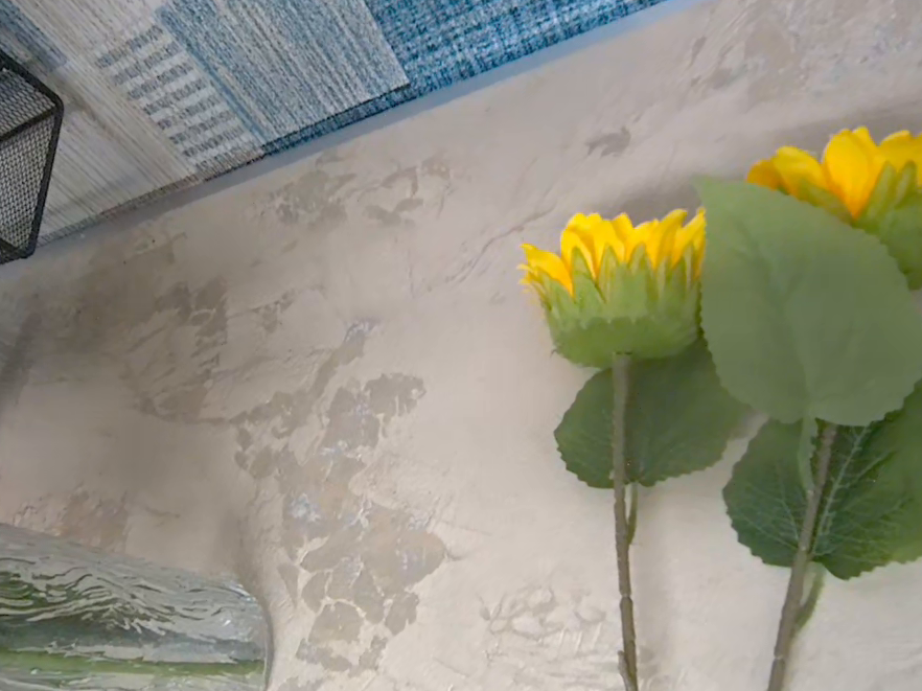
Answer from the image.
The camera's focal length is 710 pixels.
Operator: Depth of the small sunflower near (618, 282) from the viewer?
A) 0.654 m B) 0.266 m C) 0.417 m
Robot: B
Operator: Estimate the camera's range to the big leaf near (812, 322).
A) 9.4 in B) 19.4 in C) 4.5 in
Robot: A
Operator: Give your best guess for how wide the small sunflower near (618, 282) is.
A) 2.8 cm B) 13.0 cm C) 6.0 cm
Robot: C
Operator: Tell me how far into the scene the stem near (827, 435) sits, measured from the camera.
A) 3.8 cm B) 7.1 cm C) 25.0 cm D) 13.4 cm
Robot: C
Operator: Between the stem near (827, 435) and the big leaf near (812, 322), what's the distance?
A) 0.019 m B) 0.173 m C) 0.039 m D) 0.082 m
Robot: C
